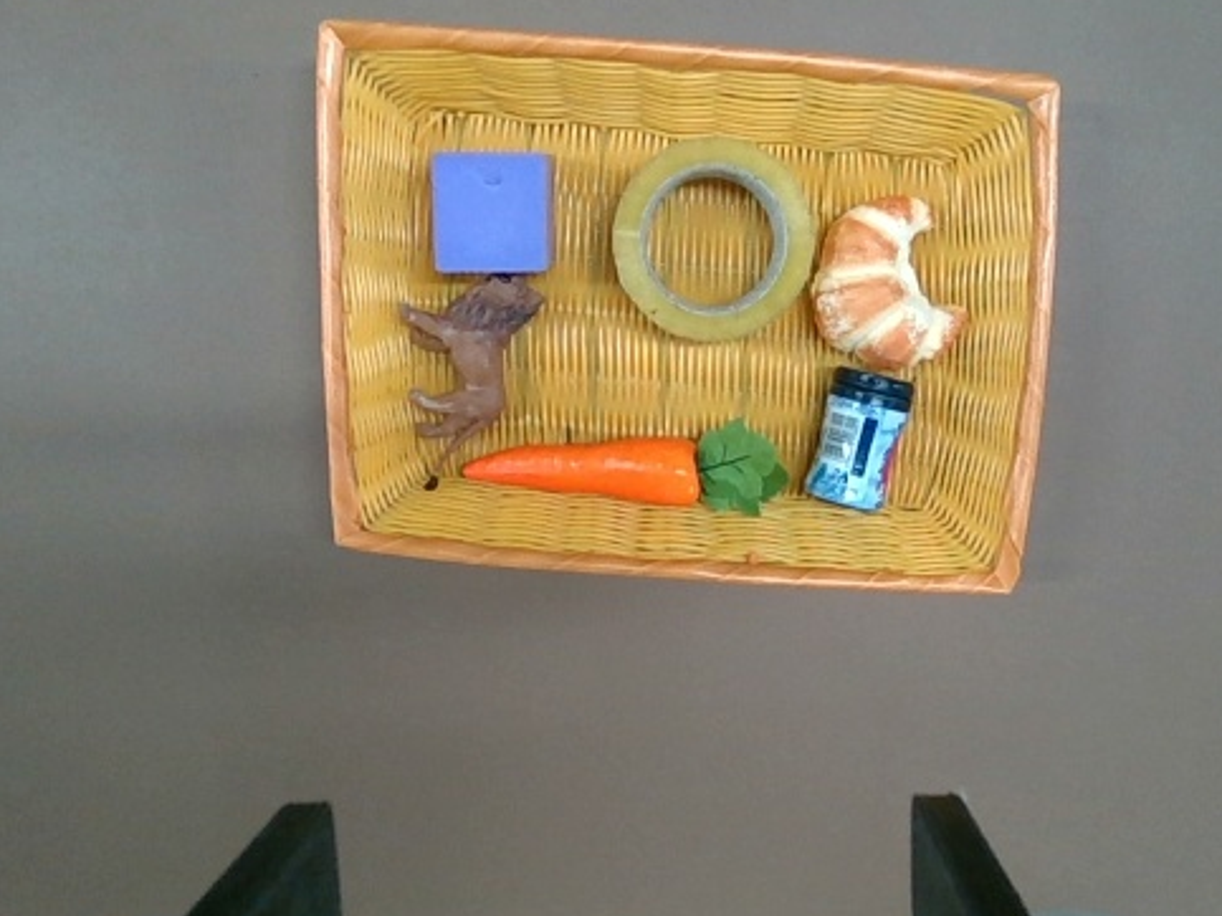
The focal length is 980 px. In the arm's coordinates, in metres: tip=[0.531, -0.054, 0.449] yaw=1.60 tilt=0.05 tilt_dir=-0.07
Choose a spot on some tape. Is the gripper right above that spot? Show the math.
Tape: pixel (727, 160)
Going straight down, the gripper lands at: (669, 443)
Gap right in the picture ≈ 0.036 m
Gap up in the picture ≈ 0.160 m
Picture right, in the arm's axes = (cos(yaw), sin(yaw)) = (cos(1.60), sin(1.60)) = (-0.029, 1.000)
Picture up, in the arm's axes = (-sin(yaw), cos(yaw)) = (-1.000, -0.029)
Move = gap right × picture right + gap up × picture up = 0.036 × (-0.029, 1.000) + 0.160 × (-1.000, -0.029) = (-0.161, 0.031) m
Target = tip + move = (0.531, -0.054) + (-0.161, 0.031) = (0.370, -0.023) m
Distance to move = √((-0.161)² + 0.031²) = 0.164 m
Lined up (within 0.02 m)? 0.164 ≥ 0.02, so no
